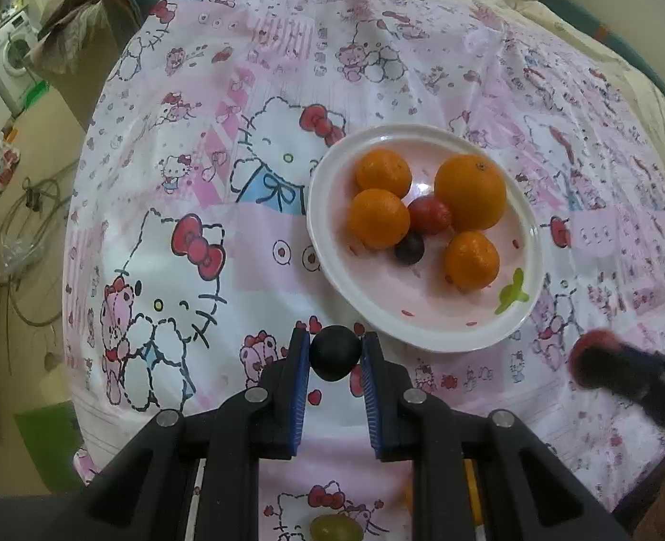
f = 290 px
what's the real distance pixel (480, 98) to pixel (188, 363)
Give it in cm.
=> 40.7
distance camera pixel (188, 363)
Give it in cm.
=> 15.6
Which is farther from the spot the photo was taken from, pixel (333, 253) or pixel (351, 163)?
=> pixel (351, 163)
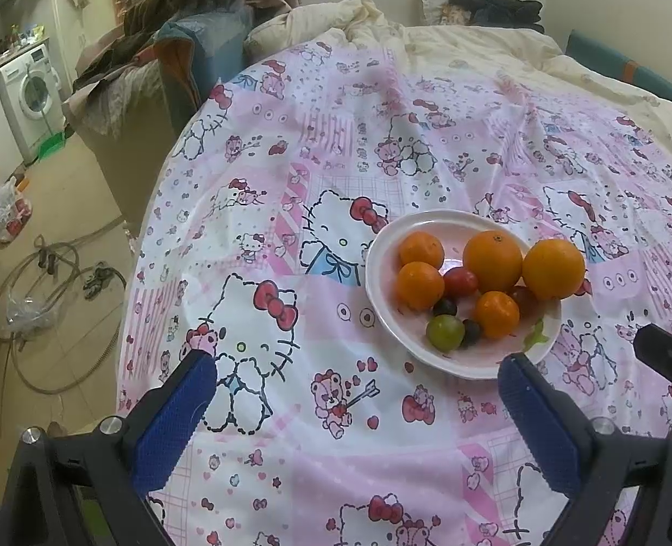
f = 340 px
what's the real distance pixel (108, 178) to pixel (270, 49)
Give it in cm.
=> 54.5
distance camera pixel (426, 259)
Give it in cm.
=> 30.3
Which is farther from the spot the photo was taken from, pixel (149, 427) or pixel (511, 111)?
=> pixel (511, 111)
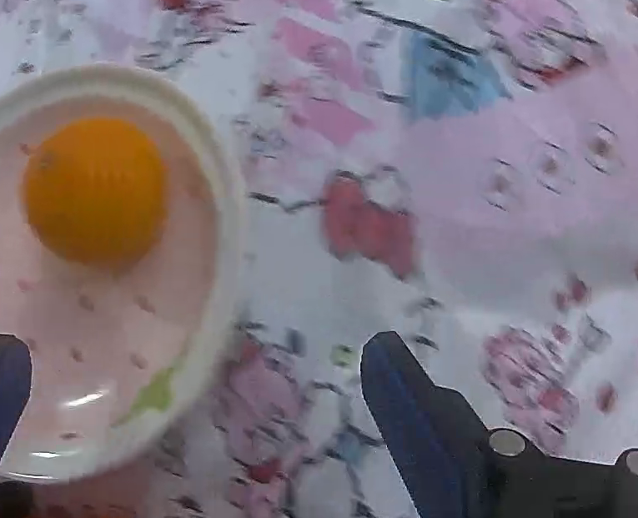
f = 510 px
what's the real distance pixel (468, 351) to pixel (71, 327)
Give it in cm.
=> 17.1
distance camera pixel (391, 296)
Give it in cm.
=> 18.2
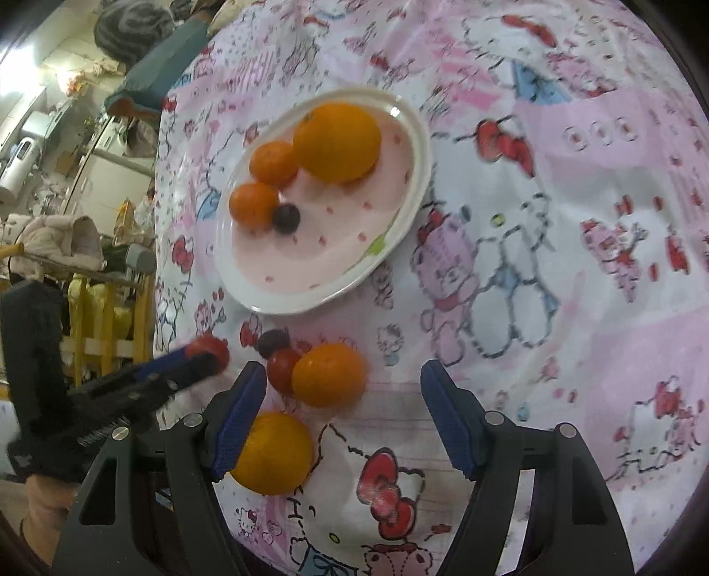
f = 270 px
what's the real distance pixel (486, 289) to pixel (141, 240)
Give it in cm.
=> 219.1
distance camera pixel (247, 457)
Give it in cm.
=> 13.6
